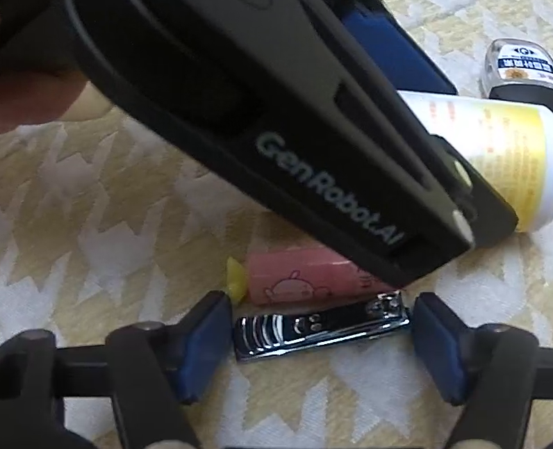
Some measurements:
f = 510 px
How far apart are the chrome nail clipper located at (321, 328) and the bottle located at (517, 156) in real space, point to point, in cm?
I get 8.0 centimetres.
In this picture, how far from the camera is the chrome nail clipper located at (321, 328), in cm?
That's 15.9 centimetres.
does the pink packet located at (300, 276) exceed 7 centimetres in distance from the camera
yes
